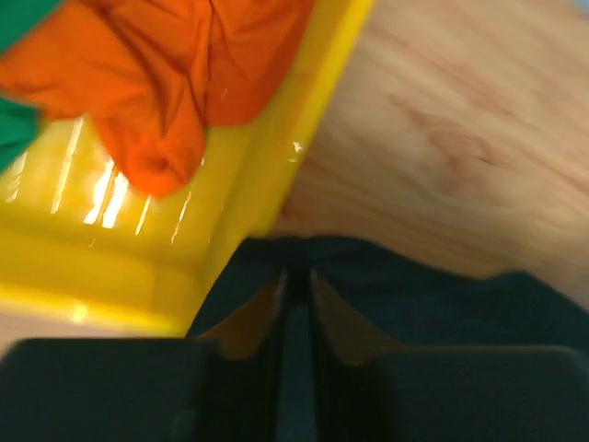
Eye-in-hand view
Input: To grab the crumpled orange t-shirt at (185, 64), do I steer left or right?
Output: left
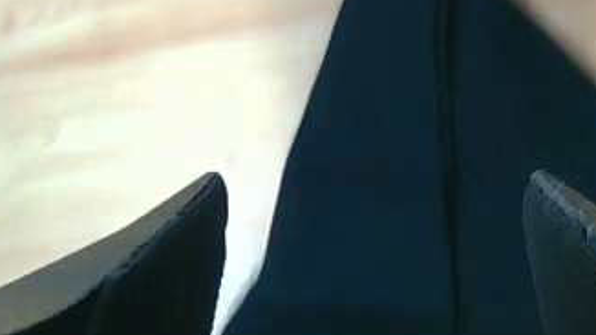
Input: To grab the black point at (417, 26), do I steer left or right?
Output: right
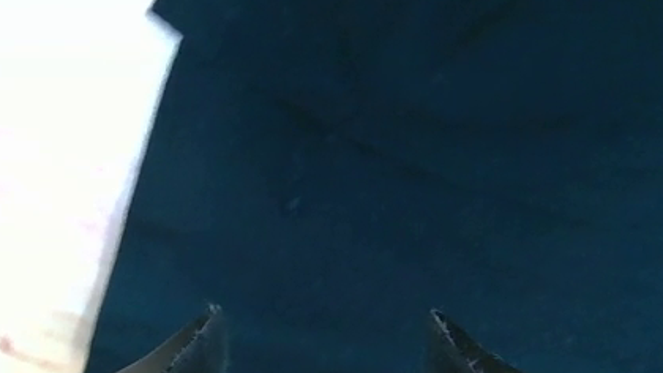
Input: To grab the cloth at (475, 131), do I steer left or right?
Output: right
